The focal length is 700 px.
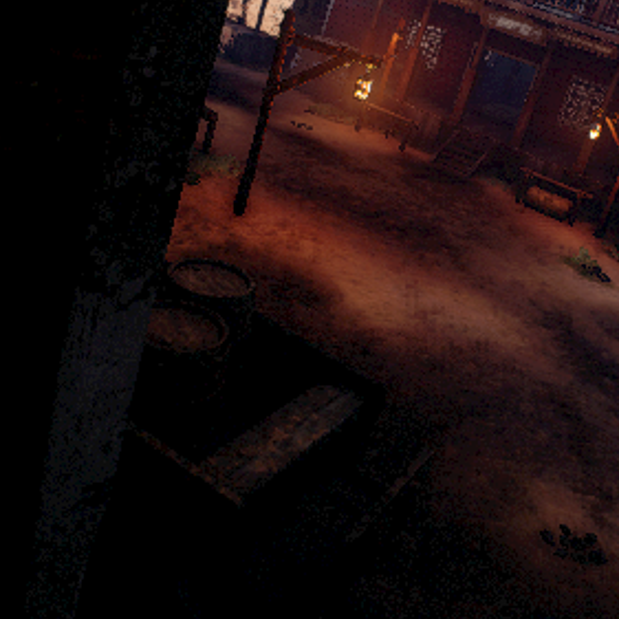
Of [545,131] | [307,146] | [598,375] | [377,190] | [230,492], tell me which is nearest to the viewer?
[230,492]

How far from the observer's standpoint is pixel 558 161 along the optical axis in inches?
753

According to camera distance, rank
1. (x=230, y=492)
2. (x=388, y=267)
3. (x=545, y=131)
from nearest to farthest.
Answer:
(x=230, y=492) < (x=388, y=267) < (x=545, y=131)

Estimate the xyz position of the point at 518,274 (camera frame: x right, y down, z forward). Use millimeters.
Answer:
(3909, -641, 12836)

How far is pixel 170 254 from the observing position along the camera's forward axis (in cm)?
994

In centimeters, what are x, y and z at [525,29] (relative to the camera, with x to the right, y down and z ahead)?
(585, -762, 1781)

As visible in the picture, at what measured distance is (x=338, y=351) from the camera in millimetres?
8741

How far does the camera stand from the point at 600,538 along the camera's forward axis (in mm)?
6845

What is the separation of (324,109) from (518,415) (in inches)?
566

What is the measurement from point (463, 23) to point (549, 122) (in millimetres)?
4444

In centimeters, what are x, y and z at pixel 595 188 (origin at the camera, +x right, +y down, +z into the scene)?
(792, -330, 1837)

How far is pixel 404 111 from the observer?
20.8m

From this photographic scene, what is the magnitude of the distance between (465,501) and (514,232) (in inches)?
373

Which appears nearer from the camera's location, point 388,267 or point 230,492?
point 230,492

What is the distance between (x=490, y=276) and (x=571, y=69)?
11.7 metres

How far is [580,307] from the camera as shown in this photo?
12164 millimetres

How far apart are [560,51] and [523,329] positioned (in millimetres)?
13603

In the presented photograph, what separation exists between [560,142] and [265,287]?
49.6 feet

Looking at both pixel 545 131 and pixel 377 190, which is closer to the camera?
pixel 377 190

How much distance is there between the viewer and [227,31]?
25017 millimetres

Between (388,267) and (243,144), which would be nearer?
(388,267)

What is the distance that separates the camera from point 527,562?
639cm

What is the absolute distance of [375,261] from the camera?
11579mm
